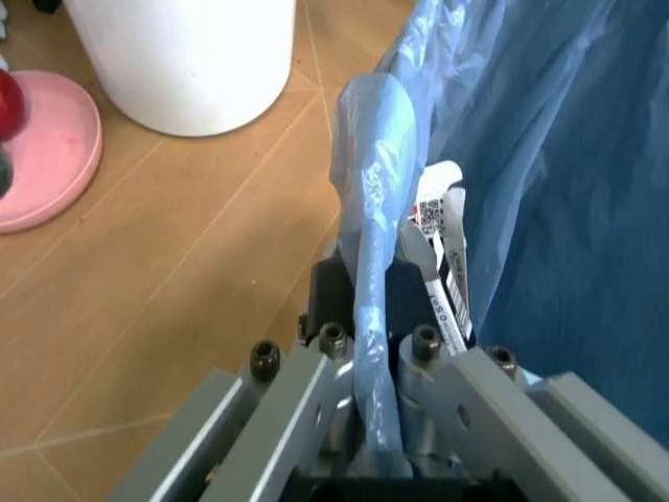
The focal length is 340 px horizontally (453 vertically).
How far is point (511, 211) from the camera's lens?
0.198 metres

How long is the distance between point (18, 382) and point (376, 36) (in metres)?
0.732

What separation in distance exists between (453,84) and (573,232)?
10.0 centimetres

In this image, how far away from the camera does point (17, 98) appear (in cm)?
47.5

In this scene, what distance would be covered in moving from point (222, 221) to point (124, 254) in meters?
0.134

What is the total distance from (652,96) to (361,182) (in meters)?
0.149

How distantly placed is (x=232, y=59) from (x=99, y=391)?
1.203 feet

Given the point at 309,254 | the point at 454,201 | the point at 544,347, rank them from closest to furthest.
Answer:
the point at 454,201 < the point at 544,347 < the point at 309,254

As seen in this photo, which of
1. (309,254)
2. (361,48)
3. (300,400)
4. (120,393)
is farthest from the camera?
(361,48)

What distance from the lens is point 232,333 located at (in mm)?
449

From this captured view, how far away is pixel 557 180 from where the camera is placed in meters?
0.190

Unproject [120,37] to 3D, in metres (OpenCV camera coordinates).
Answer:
(-0.274, -0.208, 0.432)

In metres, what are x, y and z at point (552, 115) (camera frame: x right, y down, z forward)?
(0.113, -0.053, 0.173)

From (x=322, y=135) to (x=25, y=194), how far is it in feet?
1.437

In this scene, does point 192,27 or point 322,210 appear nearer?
point 192,27

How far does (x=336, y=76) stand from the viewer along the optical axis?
65.7 centimetres

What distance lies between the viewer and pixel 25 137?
19.25 inches

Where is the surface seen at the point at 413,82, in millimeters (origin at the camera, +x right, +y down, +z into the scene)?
(30, -48, 127)

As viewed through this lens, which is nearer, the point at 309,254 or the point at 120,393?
the point at 120,393

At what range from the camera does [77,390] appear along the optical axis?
0.395m

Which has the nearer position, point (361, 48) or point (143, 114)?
point (143, 114)

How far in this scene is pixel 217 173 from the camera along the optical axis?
535mm

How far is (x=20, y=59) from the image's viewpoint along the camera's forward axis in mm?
548
